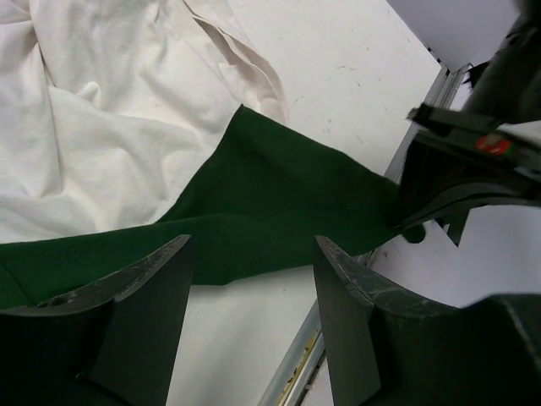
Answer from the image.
From the camera, how far is point column 22, row 56 (mm)? Leave out the unit.
249
How far off is the point at pixel column 279, row 203 from point column 124, row 181 (mm)? Leave out the unit.
150
Where along the depth axis is the point at pixel column 279, row 203, counting from the camera (mm)? Leave out the unit.
345
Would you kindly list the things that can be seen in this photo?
The photo shows a white cloth, a piece of dark green fabric, a white surface with a metal edge, two black gripper fingers at the bottom, and another black gripper on the right.
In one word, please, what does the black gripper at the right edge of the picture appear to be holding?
Fabric
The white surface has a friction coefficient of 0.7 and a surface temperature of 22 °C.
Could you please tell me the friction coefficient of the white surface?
The friction coefficient of the white surface is 0.7.
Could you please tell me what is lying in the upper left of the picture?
It is a crumpled white cloth.
